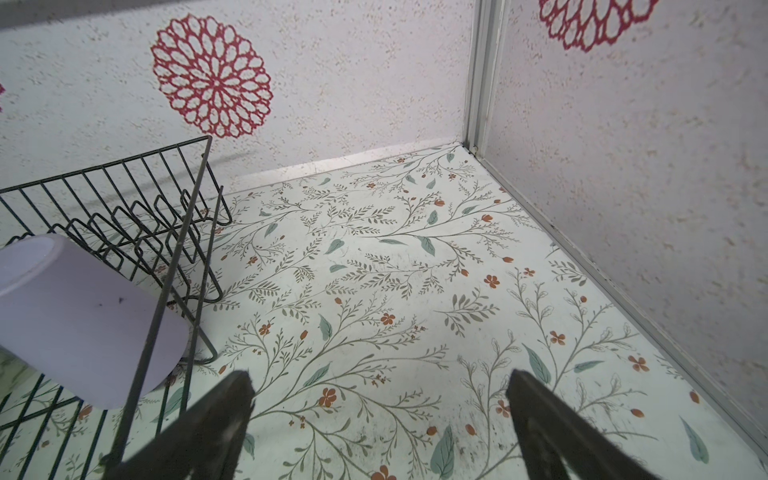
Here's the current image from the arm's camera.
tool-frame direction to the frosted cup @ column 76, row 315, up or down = down
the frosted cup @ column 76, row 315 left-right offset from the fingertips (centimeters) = left by 21.1
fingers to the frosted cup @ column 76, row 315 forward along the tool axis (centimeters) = 8.3
